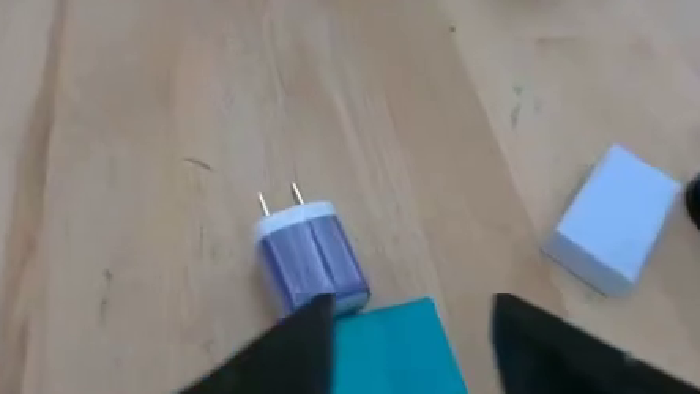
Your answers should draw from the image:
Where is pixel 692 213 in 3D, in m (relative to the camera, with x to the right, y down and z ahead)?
(0.157, 0.008, 0.227)

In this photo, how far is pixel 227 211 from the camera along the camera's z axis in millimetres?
196

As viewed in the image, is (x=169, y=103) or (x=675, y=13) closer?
(x=169, y=103)

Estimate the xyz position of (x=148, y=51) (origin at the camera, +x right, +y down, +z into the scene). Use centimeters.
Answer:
(-9.0, -6.5, 23.6)

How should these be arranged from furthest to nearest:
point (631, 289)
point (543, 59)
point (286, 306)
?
point (543, 59), point (631, 289), point (286, 306)

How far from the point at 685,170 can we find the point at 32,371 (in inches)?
11.18

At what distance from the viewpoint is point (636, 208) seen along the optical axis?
0.21 metres

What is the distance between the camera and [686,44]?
0.30 m

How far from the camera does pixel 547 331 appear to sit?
8.0cm

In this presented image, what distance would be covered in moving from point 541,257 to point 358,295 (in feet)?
0.29

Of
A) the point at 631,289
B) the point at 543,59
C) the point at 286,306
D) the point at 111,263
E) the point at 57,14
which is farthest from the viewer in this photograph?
the point at 543,59

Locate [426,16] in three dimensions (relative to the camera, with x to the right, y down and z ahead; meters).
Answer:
(0.041, -0.097, 0.280)

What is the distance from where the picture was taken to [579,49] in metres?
0.28

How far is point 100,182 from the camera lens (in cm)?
19.6

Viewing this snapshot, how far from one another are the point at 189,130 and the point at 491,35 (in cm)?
16.7

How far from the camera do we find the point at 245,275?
18.4cm

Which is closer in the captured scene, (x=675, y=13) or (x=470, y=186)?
(x=470, y=186)

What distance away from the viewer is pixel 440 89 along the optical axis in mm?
250

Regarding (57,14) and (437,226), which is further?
(57,14)

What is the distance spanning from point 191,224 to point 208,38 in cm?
10.1

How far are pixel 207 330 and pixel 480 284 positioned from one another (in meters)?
0.10

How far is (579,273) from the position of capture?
7.88 inches

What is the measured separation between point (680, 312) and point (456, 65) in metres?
0.15
